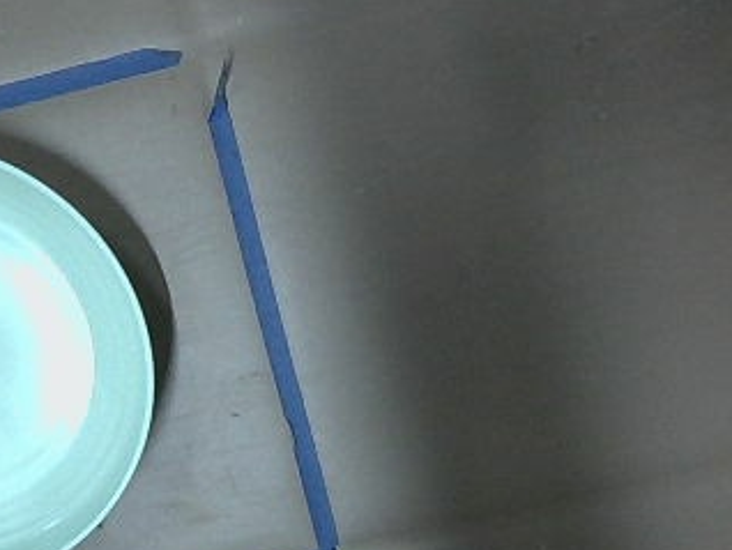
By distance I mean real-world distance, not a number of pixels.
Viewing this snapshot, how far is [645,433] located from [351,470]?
0.134m

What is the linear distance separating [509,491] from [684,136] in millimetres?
175

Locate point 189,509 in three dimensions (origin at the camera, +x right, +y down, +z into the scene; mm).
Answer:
(-81, 108, 487)

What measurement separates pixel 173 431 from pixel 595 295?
7.77 inches

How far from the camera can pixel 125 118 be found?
45.3 centimetres

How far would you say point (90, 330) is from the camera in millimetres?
464

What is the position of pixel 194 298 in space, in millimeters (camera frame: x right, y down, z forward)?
(-75, 10, 468)

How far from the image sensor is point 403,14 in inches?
17.64

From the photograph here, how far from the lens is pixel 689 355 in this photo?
1.566ft

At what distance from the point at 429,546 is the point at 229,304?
0.146 metres

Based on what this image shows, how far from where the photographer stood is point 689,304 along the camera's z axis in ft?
1.553

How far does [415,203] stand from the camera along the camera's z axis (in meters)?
0.463

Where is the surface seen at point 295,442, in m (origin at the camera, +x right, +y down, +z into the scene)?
(-0.032, 0.076, 0.482)

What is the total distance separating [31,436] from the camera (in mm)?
475

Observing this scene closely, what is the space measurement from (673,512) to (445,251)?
0.530ft

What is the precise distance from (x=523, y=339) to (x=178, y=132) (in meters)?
0.176

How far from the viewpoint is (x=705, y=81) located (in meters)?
0.456

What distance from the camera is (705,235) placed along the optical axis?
0.468 meters
